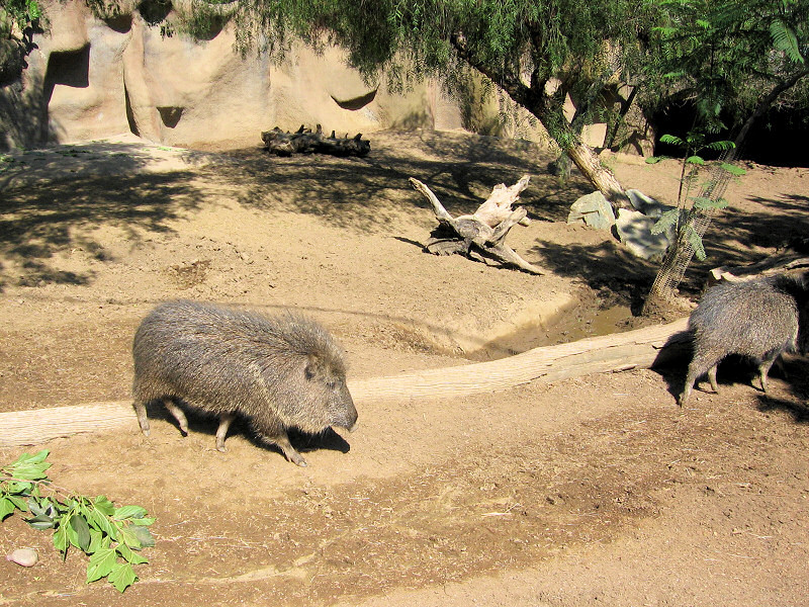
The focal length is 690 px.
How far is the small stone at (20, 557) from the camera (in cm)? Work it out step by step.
Endpoints: (6, 557), (38, 557)
Actual span ≈ 15.5 cm
Span in the image = 38 − 6 = 32 px
Depth = focal length × actual span / span in the image = 690 × 15.5 / 32 = 334.2 cm
